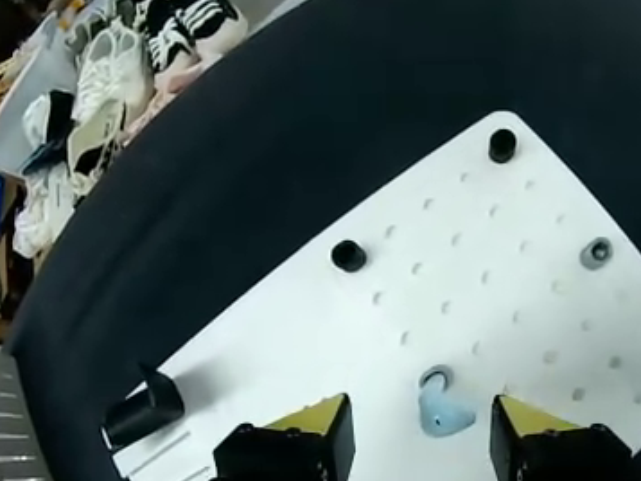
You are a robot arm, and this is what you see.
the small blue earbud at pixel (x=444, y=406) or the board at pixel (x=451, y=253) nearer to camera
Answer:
The small blue earbud, by the look of it.
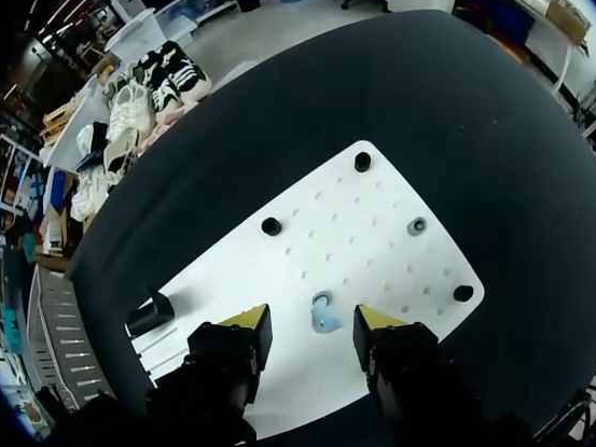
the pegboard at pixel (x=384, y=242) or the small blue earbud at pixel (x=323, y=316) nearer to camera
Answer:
The small blue earbud, by the look of it.
